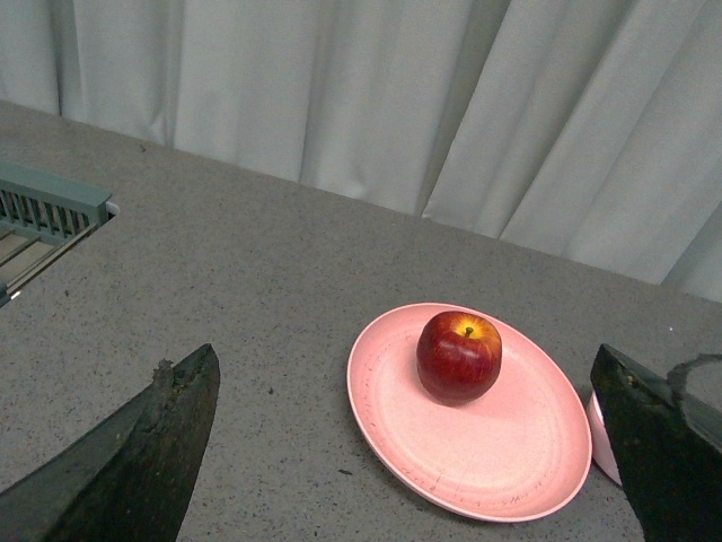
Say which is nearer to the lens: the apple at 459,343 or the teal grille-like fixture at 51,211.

apple

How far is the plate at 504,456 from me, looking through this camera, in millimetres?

387

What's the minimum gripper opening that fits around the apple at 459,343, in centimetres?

7.2

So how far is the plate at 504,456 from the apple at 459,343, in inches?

4.2

